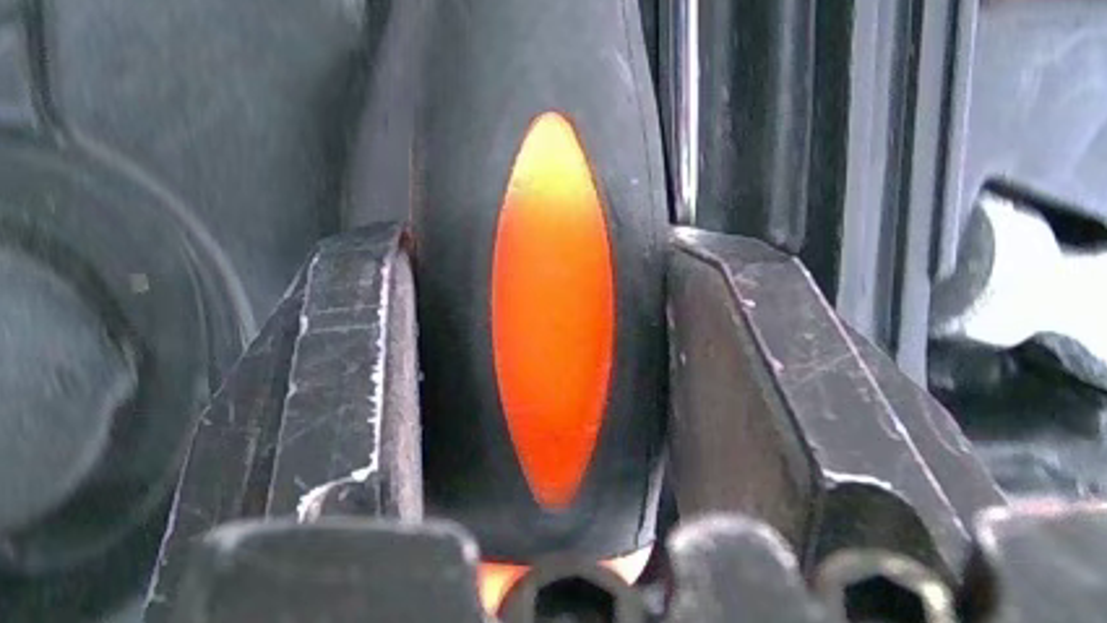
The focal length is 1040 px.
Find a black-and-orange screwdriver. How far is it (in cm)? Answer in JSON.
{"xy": [537, 160], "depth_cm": 8.3}
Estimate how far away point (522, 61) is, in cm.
8.3
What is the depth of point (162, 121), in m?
0.102
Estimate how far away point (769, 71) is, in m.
0.131
